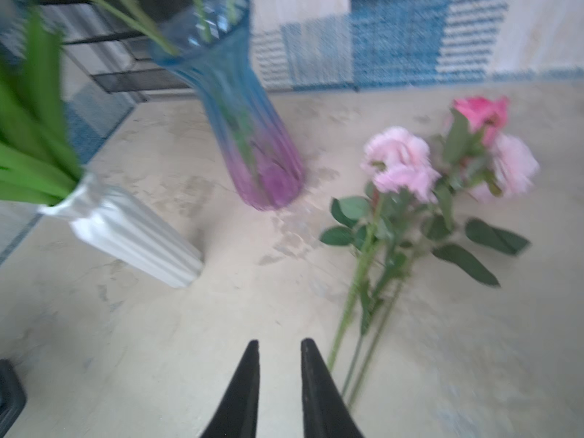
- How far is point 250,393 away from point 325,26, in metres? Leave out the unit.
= 0.522
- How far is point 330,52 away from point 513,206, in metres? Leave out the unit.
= 0.376
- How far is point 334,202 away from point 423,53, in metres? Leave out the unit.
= 0.292
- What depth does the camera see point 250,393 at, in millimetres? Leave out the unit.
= 69
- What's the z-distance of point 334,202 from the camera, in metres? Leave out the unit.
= 0.357
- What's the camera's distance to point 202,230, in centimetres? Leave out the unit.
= 39.2
